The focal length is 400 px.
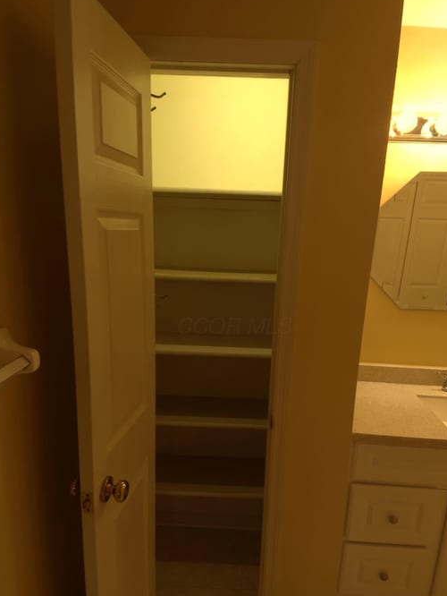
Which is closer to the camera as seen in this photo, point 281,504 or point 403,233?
point 281,504

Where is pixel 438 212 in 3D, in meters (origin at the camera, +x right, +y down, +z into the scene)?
(0.95, -0.37, 1.76)

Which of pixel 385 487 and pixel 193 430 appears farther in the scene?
pixel 193 430

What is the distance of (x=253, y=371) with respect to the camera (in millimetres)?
2129

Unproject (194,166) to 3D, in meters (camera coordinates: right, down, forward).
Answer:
(-0.15, -0.68, 2.13)

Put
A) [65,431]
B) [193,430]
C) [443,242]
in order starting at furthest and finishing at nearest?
1. [193,430]
2. [443,242]
3. [65,431]

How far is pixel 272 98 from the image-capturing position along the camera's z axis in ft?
6.85

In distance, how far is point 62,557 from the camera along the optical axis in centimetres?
109

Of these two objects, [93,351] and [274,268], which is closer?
[93,351]

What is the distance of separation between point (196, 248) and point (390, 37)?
122 cm

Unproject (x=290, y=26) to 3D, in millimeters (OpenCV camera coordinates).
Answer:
(179, -717, 1108)

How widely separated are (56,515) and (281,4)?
1.49m

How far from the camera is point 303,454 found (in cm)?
133

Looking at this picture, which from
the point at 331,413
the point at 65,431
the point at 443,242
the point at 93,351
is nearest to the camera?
the point at 93,351

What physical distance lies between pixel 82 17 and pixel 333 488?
1.47m

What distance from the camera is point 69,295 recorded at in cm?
110

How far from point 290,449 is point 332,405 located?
212 millimetres

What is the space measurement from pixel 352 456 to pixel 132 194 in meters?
1.16

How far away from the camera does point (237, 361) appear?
2122 millimetres

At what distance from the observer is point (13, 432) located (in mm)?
838

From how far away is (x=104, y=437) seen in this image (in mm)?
907

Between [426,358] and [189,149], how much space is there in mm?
1578

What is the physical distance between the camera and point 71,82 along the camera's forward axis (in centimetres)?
74
